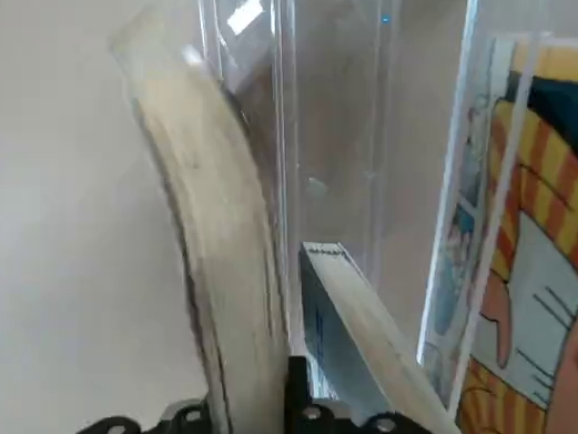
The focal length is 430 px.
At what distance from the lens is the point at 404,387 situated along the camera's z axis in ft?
0.480

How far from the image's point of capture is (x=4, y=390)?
0.418 m

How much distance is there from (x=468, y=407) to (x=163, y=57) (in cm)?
14.1

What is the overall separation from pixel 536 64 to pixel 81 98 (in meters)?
0.281

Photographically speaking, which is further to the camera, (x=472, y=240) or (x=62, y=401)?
(x=62, y=401)

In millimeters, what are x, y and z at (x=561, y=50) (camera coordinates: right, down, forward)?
(57, -35, 89)

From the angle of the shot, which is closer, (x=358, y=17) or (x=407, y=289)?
(x=358, y=17)

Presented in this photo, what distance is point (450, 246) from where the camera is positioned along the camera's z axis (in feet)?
0.460

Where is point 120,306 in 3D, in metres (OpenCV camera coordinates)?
(-0.145, 0.078, 0.368)

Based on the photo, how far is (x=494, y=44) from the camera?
112mm

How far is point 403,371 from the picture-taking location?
0.501 ft

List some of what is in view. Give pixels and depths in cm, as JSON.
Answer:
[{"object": "colourful cartoon cover", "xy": [555, 278], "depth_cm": 9.7}, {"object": "book", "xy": [216, 256], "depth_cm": 11.3}]

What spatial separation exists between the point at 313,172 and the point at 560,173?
22.1cm

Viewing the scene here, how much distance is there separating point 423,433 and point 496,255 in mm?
51

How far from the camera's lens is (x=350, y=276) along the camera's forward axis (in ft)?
0.676

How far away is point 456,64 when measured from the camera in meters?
0.274

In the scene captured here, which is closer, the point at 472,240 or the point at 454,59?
the point at 472,240

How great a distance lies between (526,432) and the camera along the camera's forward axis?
0.108 metres
